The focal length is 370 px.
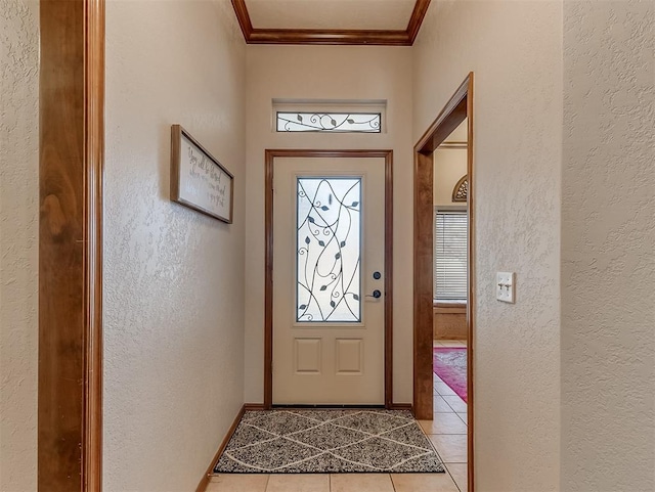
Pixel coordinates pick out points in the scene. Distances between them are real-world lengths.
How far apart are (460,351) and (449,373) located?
1042mm

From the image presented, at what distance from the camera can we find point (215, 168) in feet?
7.12

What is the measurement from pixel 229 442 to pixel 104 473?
60.5 inches

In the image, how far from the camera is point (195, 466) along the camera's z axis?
192 cm

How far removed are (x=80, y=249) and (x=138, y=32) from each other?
820 millimetres

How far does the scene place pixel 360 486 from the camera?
6.72 feet

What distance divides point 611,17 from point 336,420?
2.75 meters

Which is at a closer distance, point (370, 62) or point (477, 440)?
point (477, 440)

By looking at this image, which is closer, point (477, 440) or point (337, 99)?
point (477, 440)

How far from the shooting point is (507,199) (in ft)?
4.86

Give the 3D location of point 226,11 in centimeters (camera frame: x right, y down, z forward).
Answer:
(-67, -156, 248)

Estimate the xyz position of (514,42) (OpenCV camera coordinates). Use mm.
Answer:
(712, -777, 1422)

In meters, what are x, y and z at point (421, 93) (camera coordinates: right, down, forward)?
(0.72, -1.17, 2.85)

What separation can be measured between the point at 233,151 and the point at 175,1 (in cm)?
115

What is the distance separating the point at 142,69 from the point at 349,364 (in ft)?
8.37

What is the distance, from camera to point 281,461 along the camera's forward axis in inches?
88.8

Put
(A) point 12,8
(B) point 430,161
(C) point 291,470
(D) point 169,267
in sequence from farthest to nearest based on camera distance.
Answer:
(B) point 430,161 → (C) point 291,470 → (D) point 169,267 → (A) point 12,8

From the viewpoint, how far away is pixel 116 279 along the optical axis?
116cm

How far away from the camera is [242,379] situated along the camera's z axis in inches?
118

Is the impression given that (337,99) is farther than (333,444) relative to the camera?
Yes

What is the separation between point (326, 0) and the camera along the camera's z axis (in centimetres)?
265

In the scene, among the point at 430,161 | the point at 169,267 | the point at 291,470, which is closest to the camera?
the point at 169,267

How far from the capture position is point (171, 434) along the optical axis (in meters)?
1.60
